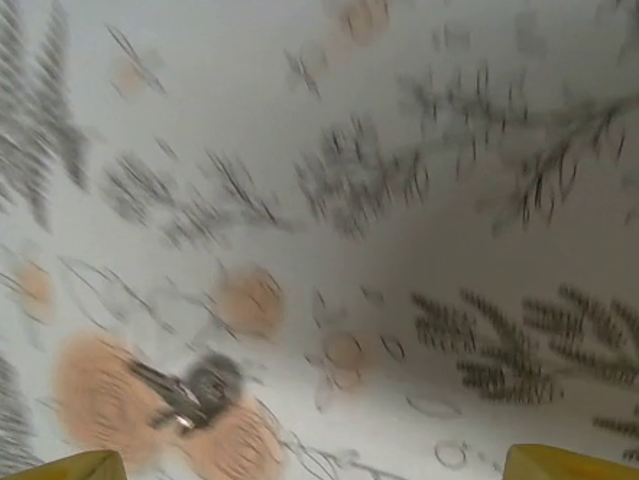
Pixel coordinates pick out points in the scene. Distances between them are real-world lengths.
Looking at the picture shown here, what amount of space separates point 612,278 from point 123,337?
12.0 cm

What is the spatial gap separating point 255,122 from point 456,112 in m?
0.05

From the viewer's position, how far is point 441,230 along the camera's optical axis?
0.12 m

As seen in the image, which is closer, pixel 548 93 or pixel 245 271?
pixel 548 93

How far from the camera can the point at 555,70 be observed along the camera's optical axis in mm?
106

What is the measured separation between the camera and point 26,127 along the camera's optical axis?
0.16 metres

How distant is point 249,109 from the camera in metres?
0.13

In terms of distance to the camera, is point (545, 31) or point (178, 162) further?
point (178, 162)

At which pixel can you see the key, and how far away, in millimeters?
[190, 393], 145 millimeters

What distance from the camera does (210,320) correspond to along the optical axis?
14.1 cm

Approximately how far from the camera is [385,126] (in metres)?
0.12

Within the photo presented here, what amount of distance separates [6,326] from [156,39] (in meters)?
0.10

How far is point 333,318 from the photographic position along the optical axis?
128mm

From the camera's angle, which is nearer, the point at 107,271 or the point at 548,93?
the point at 548,93

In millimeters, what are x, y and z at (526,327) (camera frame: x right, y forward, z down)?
(41, 112, 17)

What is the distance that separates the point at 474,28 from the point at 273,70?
0.145ft

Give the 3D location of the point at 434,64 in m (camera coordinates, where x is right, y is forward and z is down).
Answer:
(0.023, 0.115, -0.035)

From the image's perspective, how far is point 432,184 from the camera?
0.12 meters
